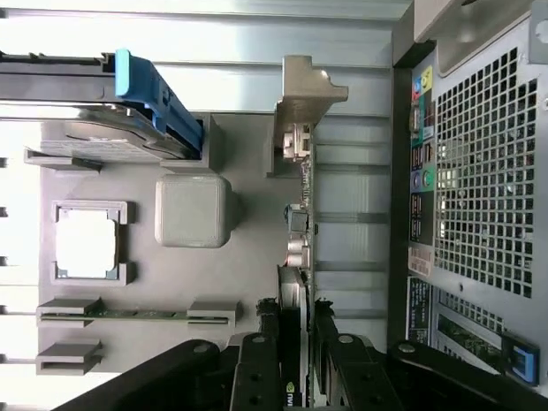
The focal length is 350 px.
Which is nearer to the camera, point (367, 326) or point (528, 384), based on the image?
point (528, 384)

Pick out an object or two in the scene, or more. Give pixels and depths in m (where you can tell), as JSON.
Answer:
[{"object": "gpu", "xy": [295, 253], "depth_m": 0.154}, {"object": "grey holder tray", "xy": [251, 287], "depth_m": 0.274}, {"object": "silver bracket", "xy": [305, 92]}, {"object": "open computer case", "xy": [489, 173], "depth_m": 0.167}]

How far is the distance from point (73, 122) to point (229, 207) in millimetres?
71

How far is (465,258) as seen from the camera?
0.625ft

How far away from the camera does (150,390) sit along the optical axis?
8.2cm

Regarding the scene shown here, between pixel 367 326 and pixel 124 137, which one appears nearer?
pixel 124 137

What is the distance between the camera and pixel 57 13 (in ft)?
0.921

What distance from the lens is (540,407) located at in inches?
2.88

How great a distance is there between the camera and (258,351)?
0.327ft

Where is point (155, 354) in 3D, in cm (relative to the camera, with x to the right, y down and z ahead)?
(-9.5, 11.9, 27.4)

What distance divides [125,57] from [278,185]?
0.171m

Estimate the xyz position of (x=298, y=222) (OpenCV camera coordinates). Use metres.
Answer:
(0.010, 0.007, 0.150)

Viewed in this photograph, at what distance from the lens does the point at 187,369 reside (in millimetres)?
91

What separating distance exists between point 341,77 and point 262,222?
13.0cm

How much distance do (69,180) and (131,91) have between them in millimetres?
196

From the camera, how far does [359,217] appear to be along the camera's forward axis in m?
0.275

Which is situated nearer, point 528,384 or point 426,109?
point 528,384

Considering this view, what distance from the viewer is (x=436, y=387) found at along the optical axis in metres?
0.089
